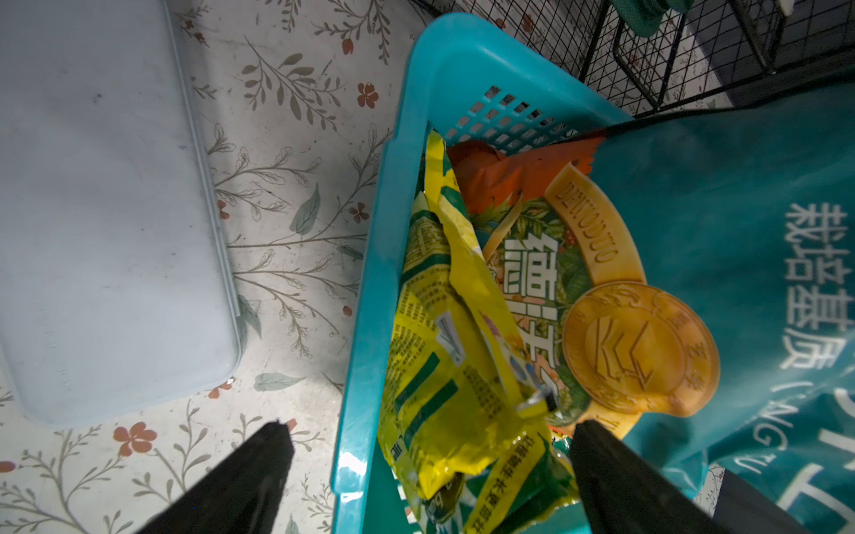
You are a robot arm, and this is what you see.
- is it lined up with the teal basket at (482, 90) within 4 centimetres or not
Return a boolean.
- false
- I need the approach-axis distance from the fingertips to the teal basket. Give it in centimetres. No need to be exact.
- around 12 centimetres
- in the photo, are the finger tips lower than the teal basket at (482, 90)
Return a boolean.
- true
